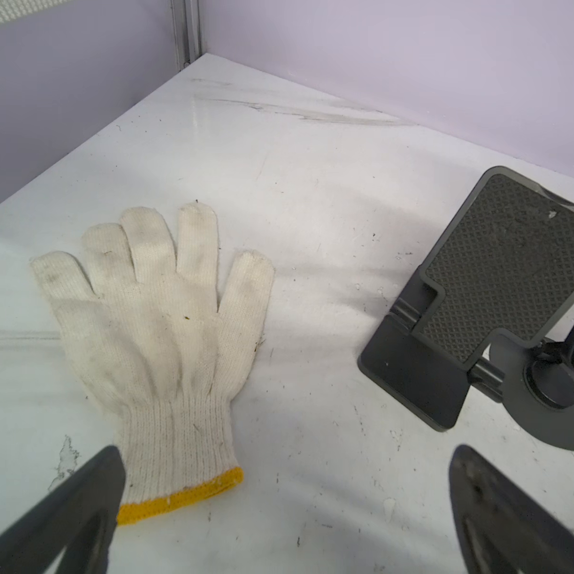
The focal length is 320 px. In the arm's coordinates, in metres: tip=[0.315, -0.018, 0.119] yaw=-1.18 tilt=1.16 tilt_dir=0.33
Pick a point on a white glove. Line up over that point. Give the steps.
White glove: at (156, 323)
Spot straight below the gripper: (265, 509)
Error right in the picture ≈ -0.078 m
Error up in the picture ≈ 0.095 m
Picture right, in the arm's axes = (cos(yaw), sin(yaw)) = (cos(-1.18), sin(-1.18)) = (0.381, -0.925)
Picture up, in the arm's axes = (-sin(yaw), cos(yaw)) = (0.925, 0.381)
Move = error right · picture right + error up · picture up = -0.078 · (0.381, -0.925) + 0.095 · (0.925, 0.381) = (0.058, 0.108) m
Goal = tip + move = (0.315, -0.018) + (0.058, 0.108) = (0.373, 0.090) m
Distance to move = √(0.058² + 0.108²) = 0.123 m
Lined up to begin with (within 0.02 m)? 0.123 ≥ 0.02, so no
